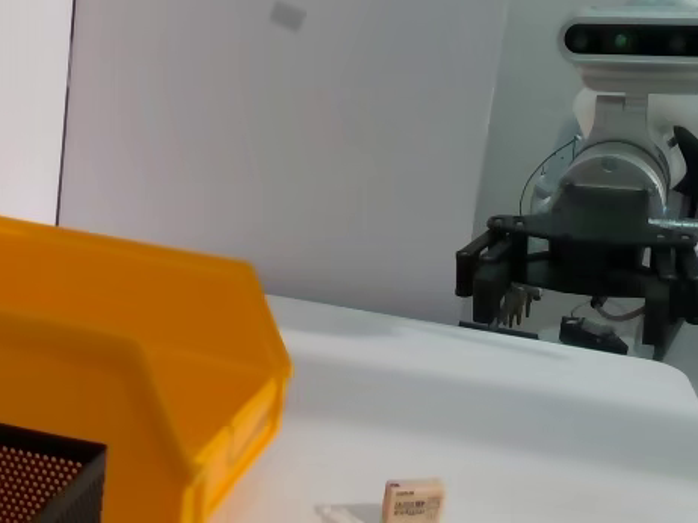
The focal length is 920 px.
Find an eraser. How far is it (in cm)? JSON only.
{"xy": [416, 501], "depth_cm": 51.1}
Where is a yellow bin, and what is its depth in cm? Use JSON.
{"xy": [141, 349], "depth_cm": 41.5}
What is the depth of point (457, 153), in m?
0.88
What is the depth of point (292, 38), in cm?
86.4
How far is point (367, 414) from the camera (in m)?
0.64
